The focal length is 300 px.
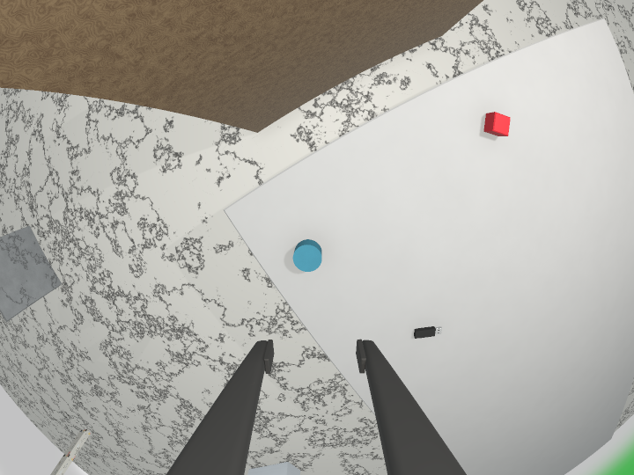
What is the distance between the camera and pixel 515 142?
1.156ft

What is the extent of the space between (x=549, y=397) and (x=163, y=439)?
2.327m

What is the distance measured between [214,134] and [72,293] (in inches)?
49.79

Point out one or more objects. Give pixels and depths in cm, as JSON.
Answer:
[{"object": "cube", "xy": [497, 124], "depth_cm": 32.2}, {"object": "plug", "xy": [427, 332], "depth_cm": 43.1}, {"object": "cylinder", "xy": [307, 255], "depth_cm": 38.1}]

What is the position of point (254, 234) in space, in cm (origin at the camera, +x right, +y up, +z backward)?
(-8.5, 0.4, -39.9)

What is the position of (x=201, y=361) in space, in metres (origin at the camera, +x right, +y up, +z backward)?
(-0.598, -0.639, -1.355)

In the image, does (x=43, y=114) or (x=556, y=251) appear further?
(x=43, y=114)

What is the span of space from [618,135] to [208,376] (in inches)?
72.21

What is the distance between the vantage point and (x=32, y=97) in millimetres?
947

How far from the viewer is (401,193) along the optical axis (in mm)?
379

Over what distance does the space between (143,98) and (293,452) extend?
204.3 centimetres

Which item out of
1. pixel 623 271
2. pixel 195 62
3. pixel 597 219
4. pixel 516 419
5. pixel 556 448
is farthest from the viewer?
pixel 556 448

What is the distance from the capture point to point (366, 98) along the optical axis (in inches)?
39.33

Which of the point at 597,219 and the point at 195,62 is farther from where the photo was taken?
the point at 597,219

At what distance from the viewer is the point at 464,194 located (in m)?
0.377

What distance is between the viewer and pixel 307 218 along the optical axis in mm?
391

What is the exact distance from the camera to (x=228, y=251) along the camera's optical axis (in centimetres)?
117.7

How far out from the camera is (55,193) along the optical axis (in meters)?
1.106
